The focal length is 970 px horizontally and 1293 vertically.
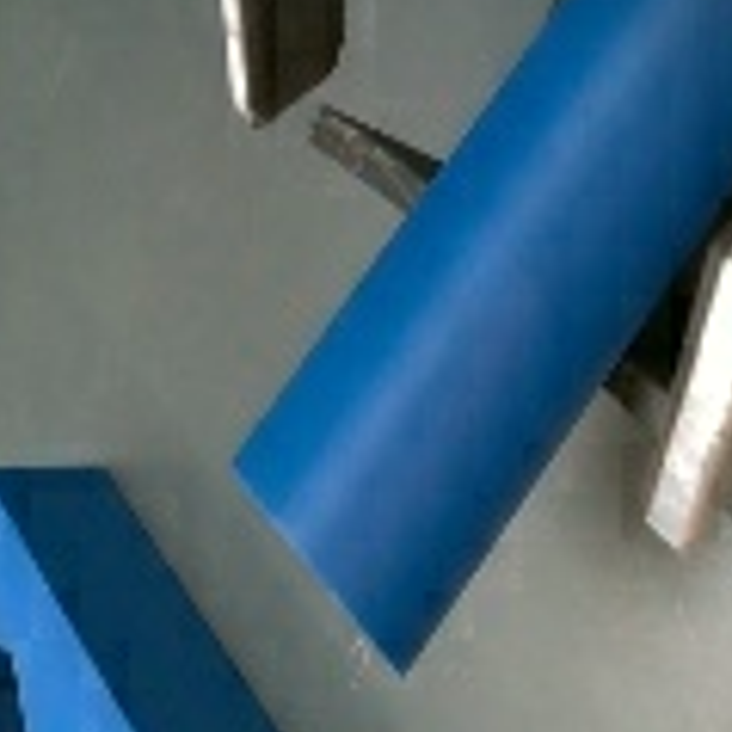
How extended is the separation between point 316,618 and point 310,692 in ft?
0.057

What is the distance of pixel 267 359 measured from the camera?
1.012 ft

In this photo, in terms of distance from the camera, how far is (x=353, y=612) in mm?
142

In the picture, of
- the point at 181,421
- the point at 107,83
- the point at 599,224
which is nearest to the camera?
the point at 599,224

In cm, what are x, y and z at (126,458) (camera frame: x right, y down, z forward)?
(-8.5, 2.5, 34.5)

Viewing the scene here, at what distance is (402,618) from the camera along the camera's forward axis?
0.144 m

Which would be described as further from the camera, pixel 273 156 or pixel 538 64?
pixel 273 156

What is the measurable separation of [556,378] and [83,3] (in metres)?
0.277

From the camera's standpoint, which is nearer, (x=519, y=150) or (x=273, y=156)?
(x=519, y=150)

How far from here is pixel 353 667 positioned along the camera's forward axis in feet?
0.932

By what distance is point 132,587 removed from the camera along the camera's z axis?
31.2 cm

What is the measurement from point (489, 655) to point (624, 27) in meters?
0.142

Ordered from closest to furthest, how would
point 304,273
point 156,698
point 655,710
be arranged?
point 655,710 < point 156,698 < point 304,273

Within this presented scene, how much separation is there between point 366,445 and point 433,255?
2.6 cm

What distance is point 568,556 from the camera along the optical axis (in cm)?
24.6

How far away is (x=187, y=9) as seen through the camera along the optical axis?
0.335m

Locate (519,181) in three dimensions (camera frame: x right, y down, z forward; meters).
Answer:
(0.025, -0.022, 0.154)

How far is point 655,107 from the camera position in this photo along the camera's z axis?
153 millimetres

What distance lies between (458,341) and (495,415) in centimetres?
1.0

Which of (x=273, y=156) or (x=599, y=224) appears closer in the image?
(x=599, y=224)

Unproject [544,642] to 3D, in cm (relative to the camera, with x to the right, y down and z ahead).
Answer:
(4.7, 5.5, 24.9)

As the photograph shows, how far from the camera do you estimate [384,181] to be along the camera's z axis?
8.08 inches

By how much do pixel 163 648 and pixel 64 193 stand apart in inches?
5.66
